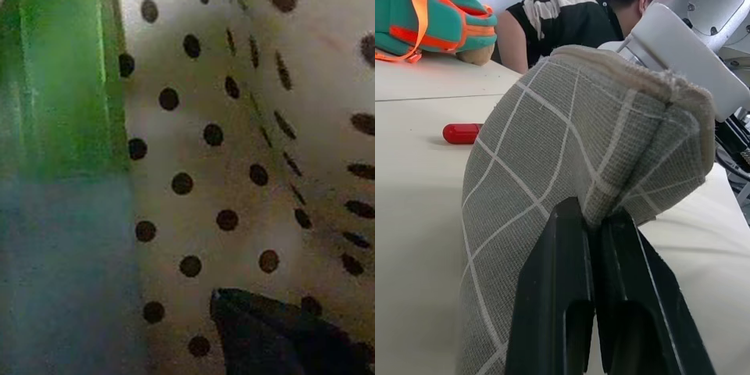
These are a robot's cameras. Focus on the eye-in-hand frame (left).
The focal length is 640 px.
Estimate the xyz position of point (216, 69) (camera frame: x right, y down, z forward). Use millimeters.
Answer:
(4, -18, 106)

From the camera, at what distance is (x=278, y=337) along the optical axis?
84 mm

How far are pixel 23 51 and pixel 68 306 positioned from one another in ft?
0.119

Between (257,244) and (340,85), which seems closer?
(340,85)

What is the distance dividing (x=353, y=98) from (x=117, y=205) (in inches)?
1.35

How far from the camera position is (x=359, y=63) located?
7.2cm

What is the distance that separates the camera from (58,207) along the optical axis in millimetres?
89

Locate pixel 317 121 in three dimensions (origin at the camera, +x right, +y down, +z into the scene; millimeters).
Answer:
(15, -8, 81)

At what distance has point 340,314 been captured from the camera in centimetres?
10.8

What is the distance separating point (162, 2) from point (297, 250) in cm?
4.8

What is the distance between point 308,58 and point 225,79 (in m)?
0.031

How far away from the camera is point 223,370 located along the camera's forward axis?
105mm

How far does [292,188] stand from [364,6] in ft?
0.140

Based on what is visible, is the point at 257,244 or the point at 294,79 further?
the point at 257,244

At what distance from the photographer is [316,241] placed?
109mm

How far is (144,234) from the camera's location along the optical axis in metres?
0.104

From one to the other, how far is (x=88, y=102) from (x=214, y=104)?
0.94 inches

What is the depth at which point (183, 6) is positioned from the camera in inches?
4.10

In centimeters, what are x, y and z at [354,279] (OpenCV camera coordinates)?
(2.6, 1.5, 10.7)

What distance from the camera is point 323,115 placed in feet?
0.264
